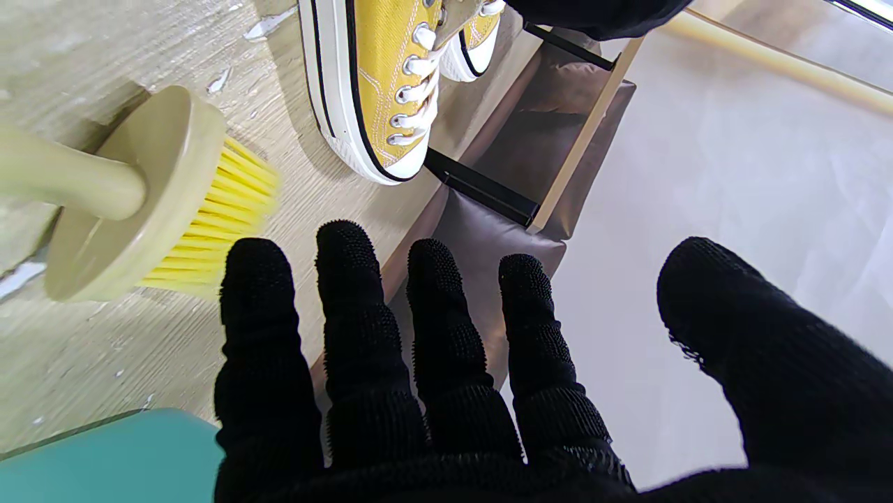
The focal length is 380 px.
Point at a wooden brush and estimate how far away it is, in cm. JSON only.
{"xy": [139, 202], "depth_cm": 13.0}
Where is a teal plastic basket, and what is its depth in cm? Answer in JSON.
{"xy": [105, 455], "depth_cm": 17.7}
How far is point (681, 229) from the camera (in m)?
0.61
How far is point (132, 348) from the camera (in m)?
0.19
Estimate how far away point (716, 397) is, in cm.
50.2
